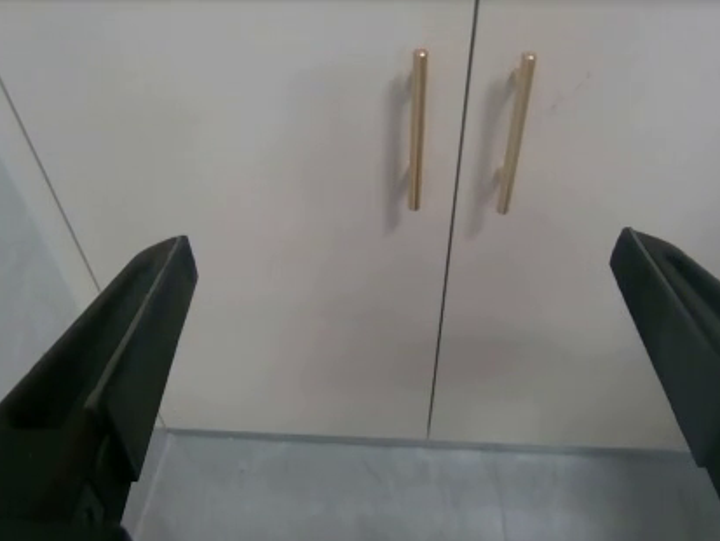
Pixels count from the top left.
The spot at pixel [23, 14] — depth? The spot at pixel [23, 14] sits about 16.5 inches away.
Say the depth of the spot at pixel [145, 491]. Roughly 34.3 inches.
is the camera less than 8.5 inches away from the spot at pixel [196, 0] no
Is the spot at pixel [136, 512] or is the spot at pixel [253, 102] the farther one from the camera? The spot at pixel [136, 512], I'd say.
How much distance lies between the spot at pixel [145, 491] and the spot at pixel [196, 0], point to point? Approximately 29.0 inches.
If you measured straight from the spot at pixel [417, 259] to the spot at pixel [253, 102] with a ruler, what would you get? About 8.7 inches, straight-line.
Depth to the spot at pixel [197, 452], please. About 36.7 inches from the camera.
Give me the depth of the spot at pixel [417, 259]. 22.6 inches from the camera.
